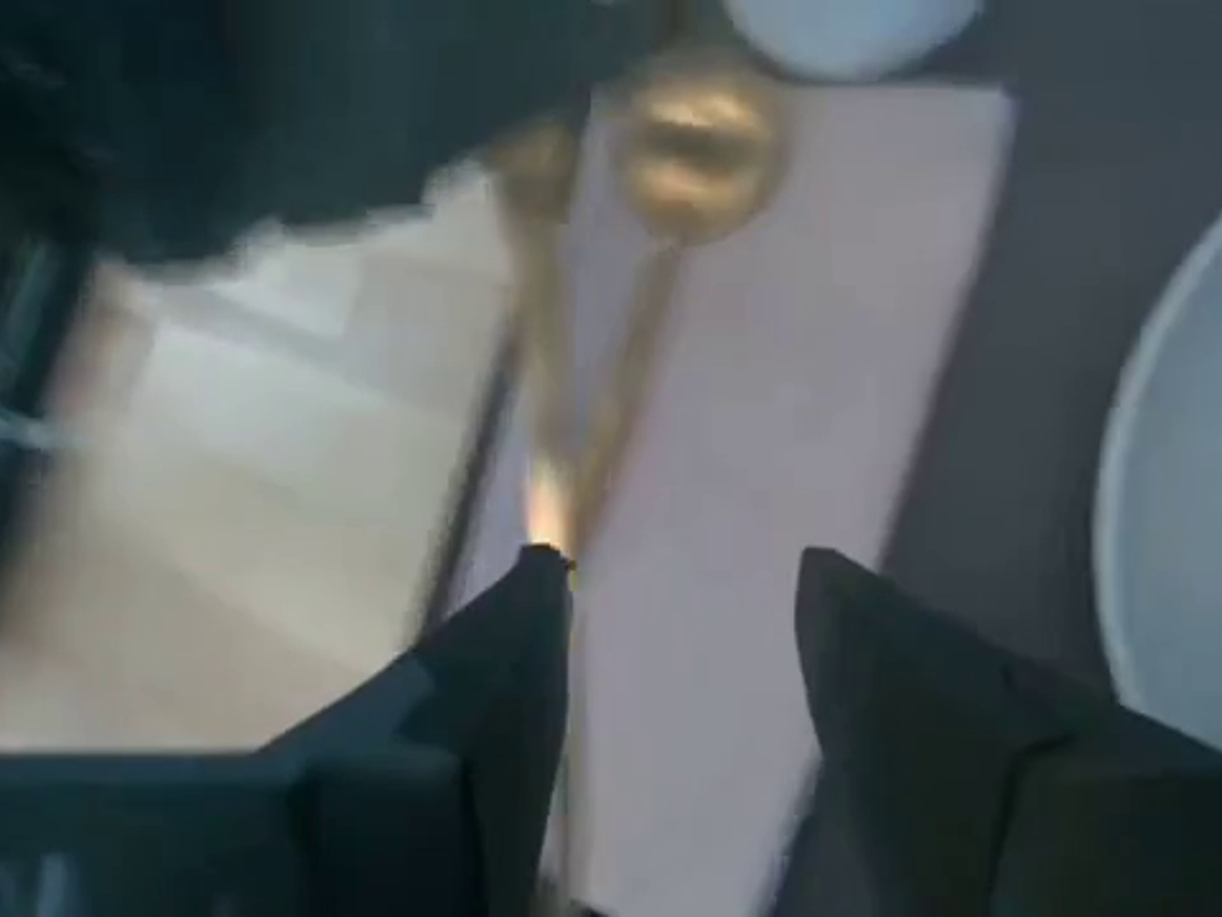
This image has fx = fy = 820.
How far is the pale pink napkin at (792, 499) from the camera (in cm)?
23.6
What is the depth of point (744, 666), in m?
0.222
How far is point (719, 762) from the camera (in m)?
0.218
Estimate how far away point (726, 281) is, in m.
0.248
